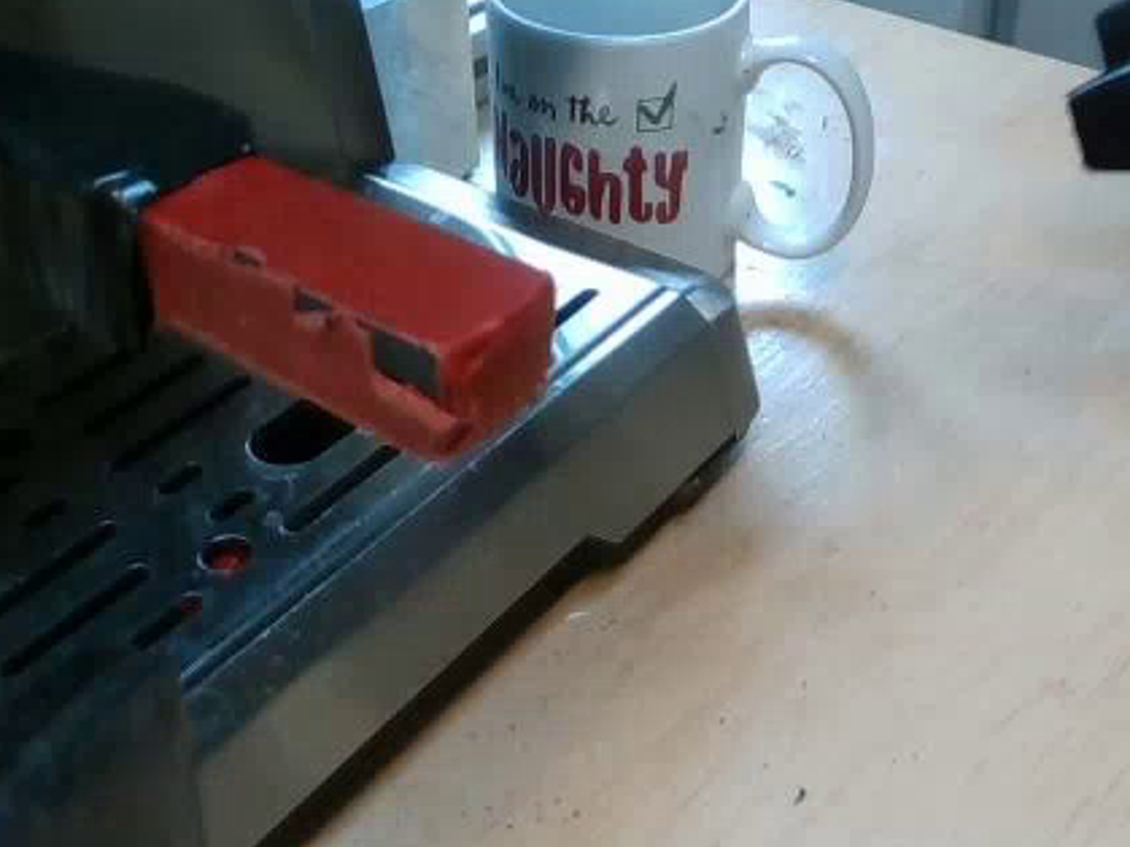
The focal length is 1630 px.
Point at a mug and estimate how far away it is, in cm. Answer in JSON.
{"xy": [616, 111], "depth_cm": 47.5}
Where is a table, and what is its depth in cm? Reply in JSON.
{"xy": [988, 519], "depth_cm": 44.6}
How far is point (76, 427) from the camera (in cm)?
37.9
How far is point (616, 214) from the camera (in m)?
0.496
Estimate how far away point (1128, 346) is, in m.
0.516
